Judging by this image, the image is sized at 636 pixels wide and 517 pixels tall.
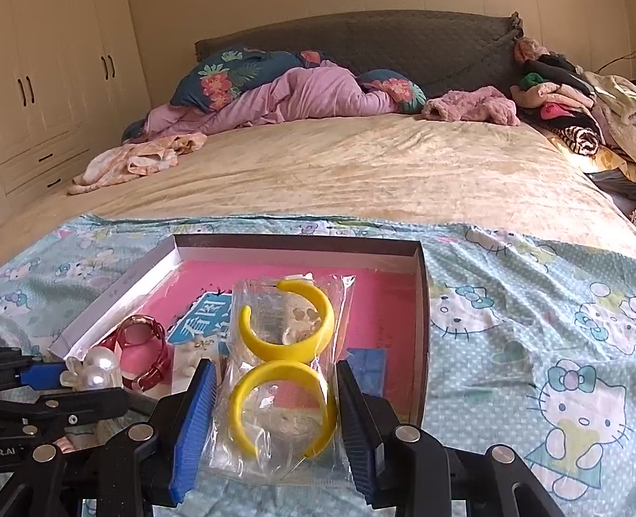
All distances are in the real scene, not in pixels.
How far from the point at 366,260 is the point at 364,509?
246mm

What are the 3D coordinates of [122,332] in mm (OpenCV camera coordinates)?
(-173, 64, 255)

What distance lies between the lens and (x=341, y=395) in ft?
0.326

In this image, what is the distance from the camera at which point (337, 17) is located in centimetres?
169.1

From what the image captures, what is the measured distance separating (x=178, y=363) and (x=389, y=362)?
0.167 m

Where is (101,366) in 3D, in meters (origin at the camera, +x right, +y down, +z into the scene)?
(-0.122, 0.061, 0.153)

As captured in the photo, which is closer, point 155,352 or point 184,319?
point 155,352

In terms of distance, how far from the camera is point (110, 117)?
2.154m

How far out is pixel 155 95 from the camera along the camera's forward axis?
248.4 centimetres

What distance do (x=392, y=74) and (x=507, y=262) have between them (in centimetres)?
132.8

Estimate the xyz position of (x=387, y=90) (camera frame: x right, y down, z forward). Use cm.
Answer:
(33.1, -75.1, 133.8)

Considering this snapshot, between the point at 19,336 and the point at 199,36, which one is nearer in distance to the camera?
the point at 19,336

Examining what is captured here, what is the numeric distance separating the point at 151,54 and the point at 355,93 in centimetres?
210.0

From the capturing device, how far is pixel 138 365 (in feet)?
0.814

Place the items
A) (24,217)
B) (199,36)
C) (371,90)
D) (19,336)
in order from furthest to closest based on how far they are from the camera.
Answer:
(199,36) > (371,90) > (24,217) > (19,336)

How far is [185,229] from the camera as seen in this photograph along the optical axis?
49.5 cm

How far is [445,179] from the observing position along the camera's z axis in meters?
0.612

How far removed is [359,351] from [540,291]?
0.224 m

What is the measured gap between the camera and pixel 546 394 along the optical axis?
18.6cm

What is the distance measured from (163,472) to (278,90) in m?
1.550

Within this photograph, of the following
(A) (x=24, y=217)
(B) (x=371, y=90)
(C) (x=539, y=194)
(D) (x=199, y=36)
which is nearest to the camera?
(C) (x=539, y=194)

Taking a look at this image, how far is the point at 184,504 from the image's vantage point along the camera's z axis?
15.2cm

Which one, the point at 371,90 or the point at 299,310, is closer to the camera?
the point at 299,310
